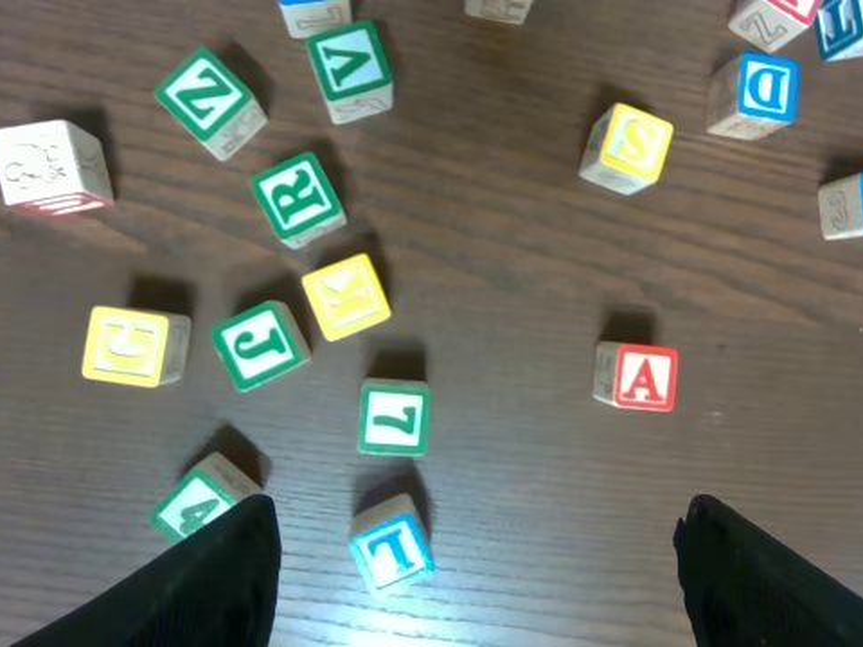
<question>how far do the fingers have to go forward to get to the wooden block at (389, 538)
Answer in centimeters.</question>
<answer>11.6 cm</answer>
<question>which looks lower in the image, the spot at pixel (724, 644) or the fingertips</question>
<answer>the spot at pixel (724, 644)</answer>
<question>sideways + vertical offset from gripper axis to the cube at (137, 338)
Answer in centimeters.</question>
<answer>left: 13.8 cm, down: 3.8 cm</answer>
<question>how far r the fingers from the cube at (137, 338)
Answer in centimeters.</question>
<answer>20.0 cm</answer>
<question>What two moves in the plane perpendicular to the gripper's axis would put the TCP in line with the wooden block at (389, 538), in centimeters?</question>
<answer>left: 3.7 cm, down: 12.3 cm</answer>
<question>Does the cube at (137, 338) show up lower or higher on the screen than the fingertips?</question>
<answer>higher</answer>
